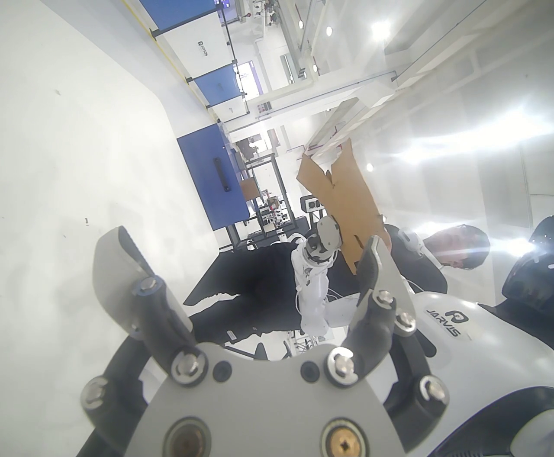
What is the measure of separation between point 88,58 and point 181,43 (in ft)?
13.715

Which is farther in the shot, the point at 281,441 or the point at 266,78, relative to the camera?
the point at 266,78

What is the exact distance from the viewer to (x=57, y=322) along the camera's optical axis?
0.649 ft

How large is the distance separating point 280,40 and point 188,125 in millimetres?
4746

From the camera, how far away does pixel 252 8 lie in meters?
5.065

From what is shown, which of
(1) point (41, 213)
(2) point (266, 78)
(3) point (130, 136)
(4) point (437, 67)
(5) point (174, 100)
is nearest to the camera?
(1) point (41, 213)

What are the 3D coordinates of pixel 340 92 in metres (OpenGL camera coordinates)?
(1.957, 3.709, -5.506)

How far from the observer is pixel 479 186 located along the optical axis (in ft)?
12.926

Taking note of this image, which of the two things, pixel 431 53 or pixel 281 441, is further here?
pixel 431 53

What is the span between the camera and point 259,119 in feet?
19.496

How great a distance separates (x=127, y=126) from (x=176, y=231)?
0.262m

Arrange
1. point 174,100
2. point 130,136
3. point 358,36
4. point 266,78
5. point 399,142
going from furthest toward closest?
point 266,78
point 399,142
point 358,36
point 174,100
point 130,136

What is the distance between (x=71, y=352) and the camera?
0.199m

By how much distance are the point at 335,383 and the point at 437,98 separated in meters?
5.994

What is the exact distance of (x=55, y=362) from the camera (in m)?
0.181

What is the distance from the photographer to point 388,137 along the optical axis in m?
5.626

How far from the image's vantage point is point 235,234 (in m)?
2.419

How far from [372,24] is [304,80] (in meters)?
2.012

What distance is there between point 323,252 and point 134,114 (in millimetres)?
563

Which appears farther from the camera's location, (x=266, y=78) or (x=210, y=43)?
(x=266, y=78)

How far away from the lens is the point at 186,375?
5.3 centimetres

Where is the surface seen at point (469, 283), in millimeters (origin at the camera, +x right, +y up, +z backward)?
(4413, -1207, -4295)

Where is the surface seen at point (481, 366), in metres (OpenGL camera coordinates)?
(0.320, -0.207, -0.278)
